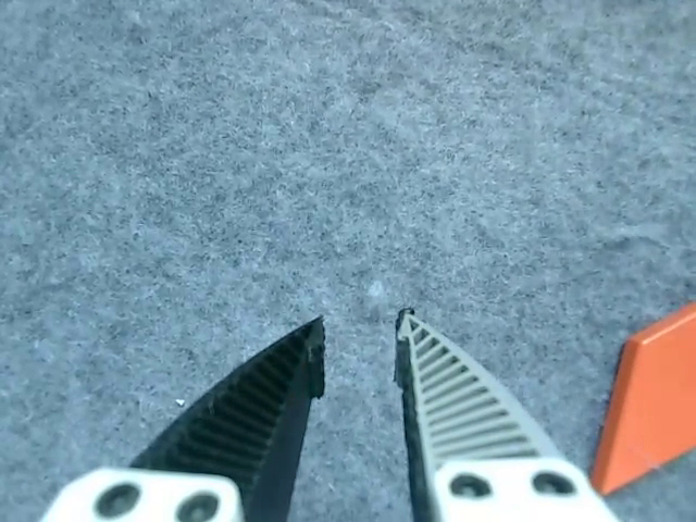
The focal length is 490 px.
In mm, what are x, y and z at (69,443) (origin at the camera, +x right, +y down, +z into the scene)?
(-92, 60, 164)

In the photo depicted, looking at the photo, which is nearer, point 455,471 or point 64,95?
point 455,471

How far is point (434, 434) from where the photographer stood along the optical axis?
8.5 centimetres

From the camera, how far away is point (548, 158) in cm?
16.2

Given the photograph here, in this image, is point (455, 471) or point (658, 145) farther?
point (658, 145)

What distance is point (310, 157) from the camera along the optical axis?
0.17 m

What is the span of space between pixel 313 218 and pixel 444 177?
0.05m

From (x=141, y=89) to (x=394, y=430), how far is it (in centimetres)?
14.4

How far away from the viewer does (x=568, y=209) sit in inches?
6.33

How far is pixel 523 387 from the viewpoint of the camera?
0.16m

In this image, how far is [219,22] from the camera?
173mm

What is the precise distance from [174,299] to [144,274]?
0.045 ft

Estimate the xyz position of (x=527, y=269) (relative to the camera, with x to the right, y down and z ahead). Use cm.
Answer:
(5.9, 0.2, 16.0)

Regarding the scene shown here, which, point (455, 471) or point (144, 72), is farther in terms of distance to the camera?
point (144, 72)

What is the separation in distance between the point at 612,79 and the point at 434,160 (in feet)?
0.21

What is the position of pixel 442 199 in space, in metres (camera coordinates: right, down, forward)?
(0.032, -0.021, 0.163)

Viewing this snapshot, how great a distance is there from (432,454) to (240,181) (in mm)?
117

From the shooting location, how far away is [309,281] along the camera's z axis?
16.4 centimetres

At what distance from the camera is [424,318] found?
0.527 ft

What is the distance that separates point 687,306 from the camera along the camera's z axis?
15.6cm

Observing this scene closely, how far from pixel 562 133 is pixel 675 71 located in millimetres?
43
